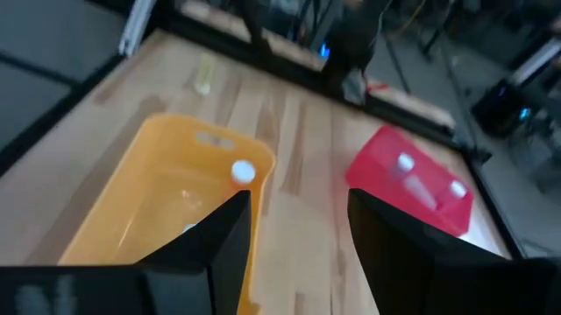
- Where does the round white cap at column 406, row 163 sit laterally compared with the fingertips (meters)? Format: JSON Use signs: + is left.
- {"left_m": -0.189}
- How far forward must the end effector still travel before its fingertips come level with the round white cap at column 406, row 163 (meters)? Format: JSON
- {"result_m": 0.323}
